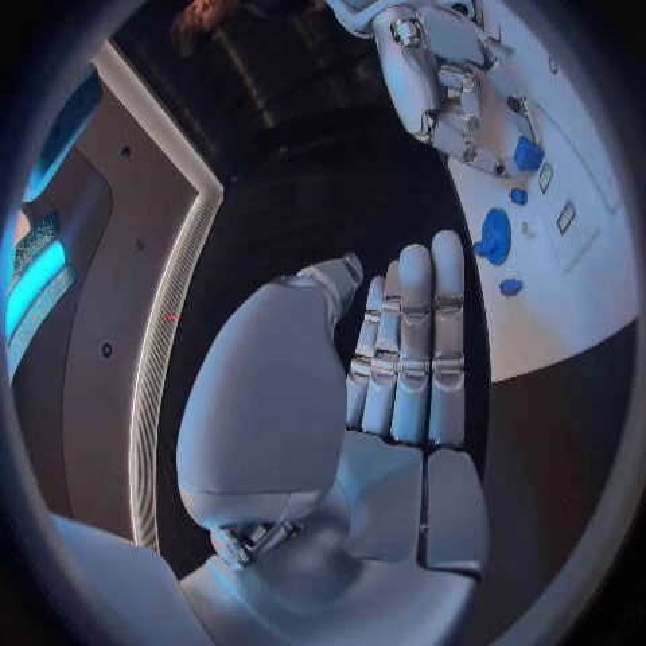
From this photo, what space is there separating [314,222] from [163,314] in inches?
46.42

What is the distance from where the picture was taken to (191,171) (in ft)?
4.106

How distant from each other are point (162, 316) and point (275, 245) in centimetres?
95.7

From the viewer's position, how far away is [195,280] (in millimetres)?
1164

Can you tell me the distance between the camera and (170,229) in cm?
111.5

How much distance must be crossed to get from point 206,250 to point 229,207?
1.169 feet

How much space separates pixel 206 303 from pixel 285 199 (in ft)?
2.368

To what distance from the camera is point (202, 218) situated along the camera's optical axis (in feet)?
4.340

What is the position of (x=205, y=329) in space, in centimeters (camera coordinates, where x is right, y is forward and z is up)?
(-72.1, 95.1, -2.8)

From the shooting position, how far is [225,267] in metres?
1.041

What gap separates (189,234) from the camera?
1219mm

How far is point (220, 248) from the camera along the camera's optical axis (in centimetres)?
114.7

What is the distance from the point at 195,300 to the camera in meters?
1.079

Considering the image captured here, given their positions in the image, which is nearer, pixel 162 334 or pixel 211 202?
pixel 162 334

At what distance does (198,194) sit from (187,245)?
51.5cm

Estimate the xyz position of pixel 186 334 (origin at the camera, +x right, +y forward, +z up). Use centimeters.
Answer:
(-94.0, 101.7, -6.1)

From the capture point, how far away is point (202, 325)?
96.9 cm

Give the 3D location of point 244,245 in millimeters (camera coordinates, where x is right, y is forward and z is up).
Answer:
(-506, 1028, 387)

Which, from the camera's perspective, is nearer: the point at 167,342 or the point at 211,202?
the point at 167,342

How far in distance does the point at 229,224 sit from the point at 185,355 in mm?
830
